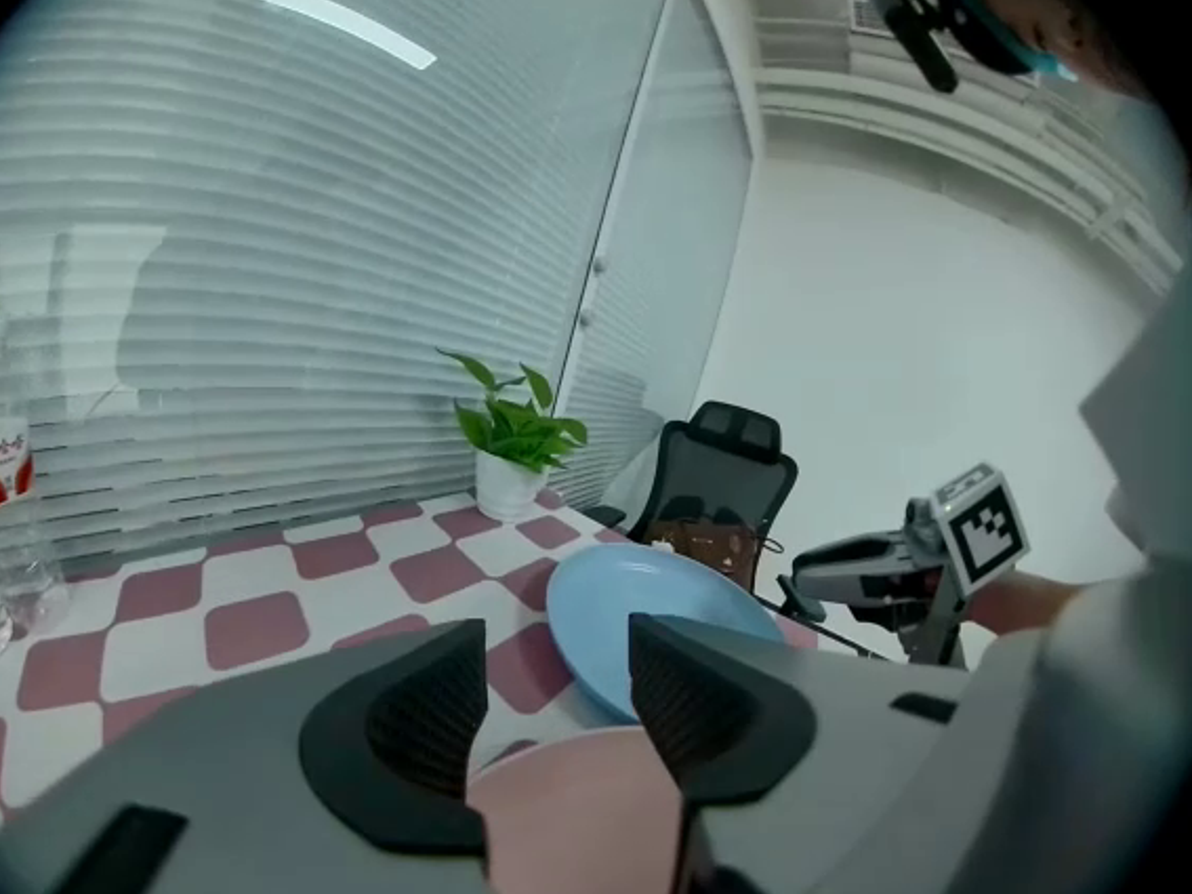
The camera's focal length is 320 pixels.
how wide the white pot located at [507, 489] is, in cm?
Best guess: 8.4cm.
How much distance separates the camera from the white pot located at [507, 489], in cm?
41.7cm or so.
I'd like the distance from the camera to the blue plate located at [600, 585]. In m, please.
0.336m.
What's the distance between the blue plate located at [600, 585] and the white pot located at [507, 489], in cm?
It's about 17.4cm.
